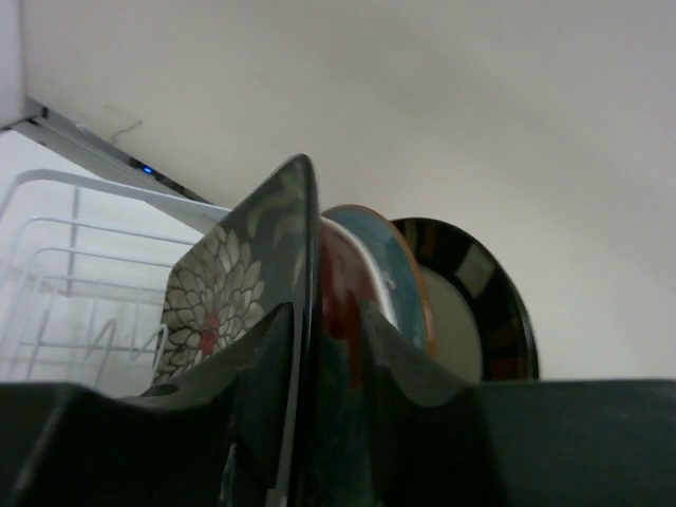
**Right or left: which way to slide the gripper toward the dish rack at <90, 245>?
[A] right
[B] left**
B

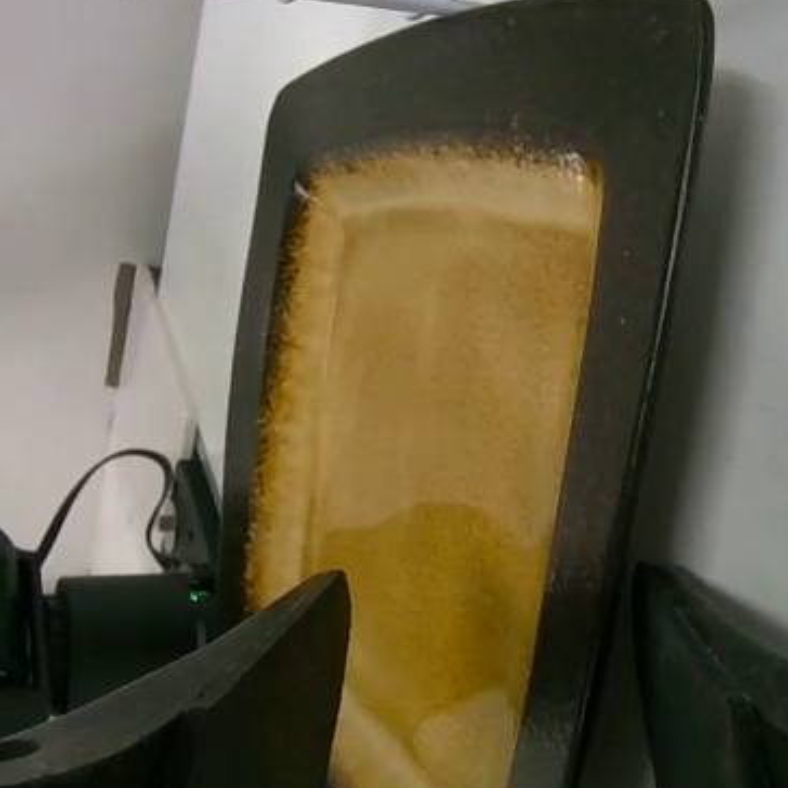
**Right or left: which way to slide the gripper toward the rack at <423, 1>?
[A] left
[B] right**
A

